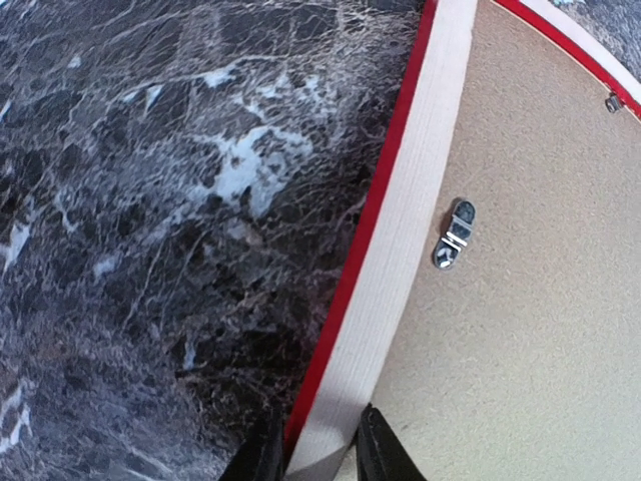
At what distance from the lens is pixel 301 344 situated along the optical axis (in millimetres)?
106

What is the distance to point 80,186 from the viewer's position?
0.10 meters

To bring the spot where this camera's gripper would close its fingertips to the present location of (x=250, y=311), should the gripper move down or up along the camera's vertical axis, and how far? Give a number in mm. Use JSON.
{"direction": "up", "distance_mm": 32}

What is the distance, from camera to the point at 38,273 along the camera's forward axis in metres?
0.10

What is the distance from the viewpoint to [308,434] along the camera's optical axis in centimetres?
8.4

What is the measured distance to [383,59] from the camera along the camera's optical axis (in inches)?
4.41

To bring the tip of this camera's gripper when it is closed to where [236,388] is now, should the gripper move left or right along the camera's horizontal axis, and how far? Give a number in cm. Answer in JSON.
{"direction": "left", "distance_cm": 2.7}

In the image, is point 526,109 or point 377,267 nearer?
point 377,267

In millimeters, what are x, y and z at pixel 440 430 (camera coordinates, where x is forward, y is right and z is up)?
(104, 46, -67)

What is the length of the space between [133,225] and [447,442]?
13.2 centimetres

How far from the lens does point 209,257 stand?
103 mm

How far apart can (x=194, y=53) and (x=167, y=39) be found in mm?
13

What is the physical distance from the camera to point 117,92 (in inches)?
3.92

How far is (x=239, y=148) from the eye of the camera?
10.5cm

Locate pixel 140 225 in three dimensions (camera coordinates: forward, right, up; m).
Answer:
(0.100, -0.054, 0.005)

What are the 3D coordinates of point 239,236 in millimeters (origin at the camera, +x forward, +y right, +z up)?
(104, -22, 1)

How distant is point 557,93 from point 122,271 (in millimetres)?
183

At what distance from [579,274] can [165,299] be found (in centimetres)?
15.7

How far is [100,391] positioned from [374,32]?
16.4cm

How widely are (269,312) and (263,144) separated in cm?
5.3

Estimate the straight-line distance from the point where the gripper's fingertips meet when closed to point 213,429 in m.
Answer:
0.04

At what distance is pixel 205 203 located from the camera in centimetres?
10.3

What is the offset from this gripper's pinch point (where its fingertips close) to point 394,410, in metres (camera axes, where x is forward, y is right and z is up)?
(0.009, 0.025, -0.001)
